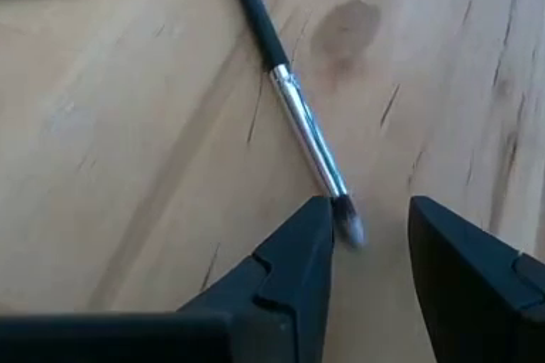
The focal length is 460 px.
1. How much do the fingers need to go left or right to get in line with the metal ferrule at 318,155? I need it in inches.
left: 0.6
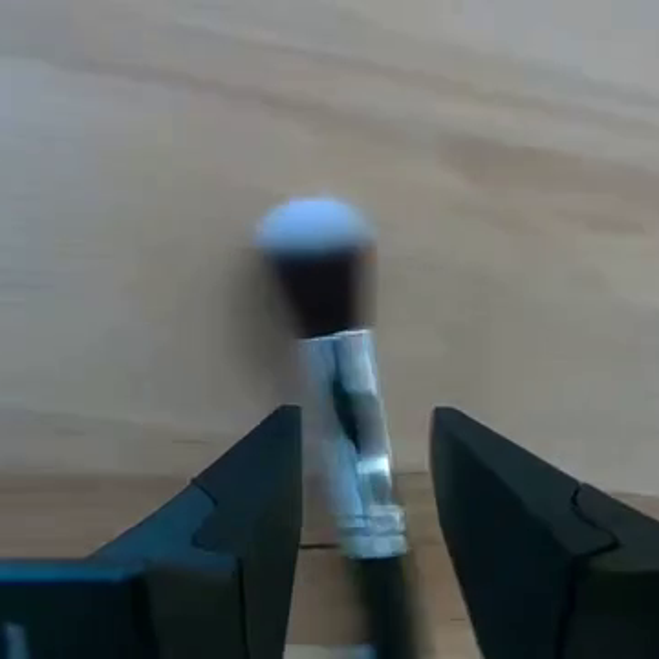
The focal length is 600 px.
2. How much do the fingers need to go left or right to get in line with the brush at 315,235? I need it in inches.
left: 0.5
